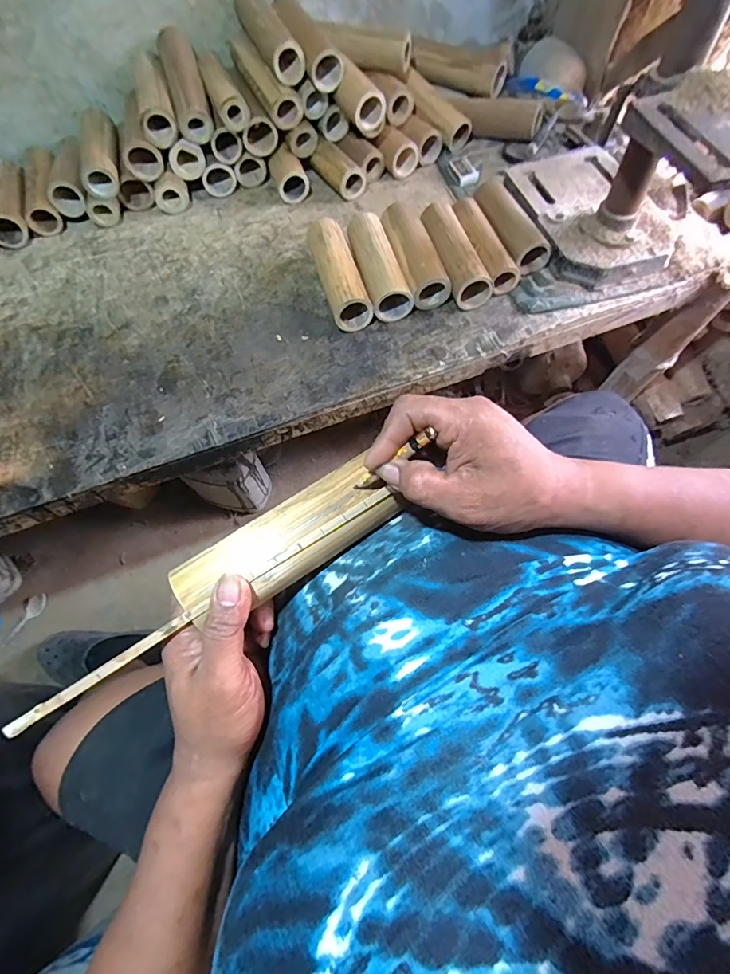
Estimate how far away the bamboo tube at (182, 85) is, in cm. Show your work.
Edges: (168, 26), (201, 145)
Real size ≈ 19.6 cm
Size in the image = sqrt((201 - 168)^2 + (145 - 26)^2) = 123 px
Focal length ≈ 450 px
Depth = focal length * real size / size in the image = 450 * 19.6 / 123 = 71.7 cm
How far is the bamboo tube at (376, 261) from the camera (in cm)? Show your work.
Edges: (361, 213), (398, 320)
Real size ≈ 17.2 cm
Size in the image = sqrt((398 - 361)^2 + (320 - 213)^2) = 113 px
Depth = focal length * real size / size in the image = 450 * 17.2 / 113 = 68.5 cm
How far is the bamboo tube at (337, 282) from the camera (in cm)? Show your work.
Edges: (318, 219), (360, 331)
Real size ≈ 17.7 cm
Size in the image = sqrt((360 - 318)^2 + (331 - 219)^2) = 120 px
Depth = focal length * real size / size in the image = 450 * 17.7 / 120 = 66.4 cm
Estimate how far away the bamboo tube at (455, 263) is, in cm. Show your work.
Edges: (437, 203), (479, 307)
Real size ≈ 16.8 cm
Size in the image = sqrt((479 - 437)^2 + (307 - 203)^2) = 112 px
Depth = focal length * real size / size in the image = 450 * 16.8 / 112 = 67.5 cm
